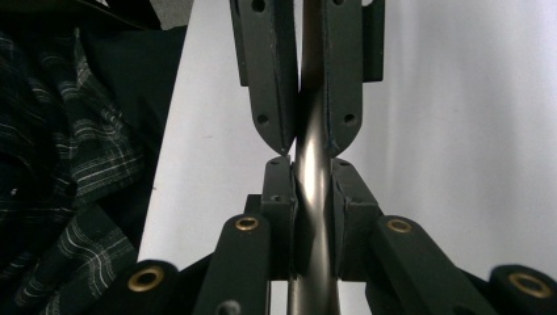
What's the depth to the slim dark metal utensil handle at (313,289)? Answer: ~7.0 cm
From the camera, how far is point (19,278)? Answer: ~24.6 cm
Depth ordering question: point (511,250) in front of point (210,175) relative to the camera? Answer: yes
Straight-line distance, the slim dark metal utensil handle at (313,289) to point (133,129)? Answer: ~27.3 cm
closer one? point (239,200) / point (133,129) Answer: point (239,200)
